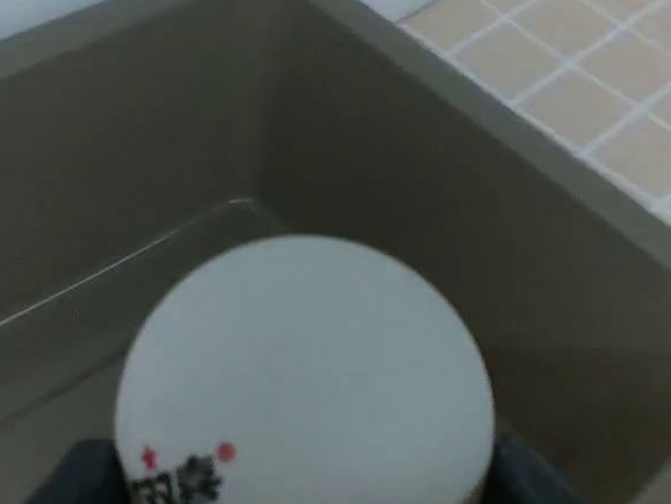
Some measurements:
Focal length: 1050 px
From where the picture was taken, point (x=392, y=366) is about 105 mm away.
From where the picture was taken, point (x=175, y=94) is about 355 mm away.
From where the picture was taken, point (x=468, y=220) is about 363 mm away.
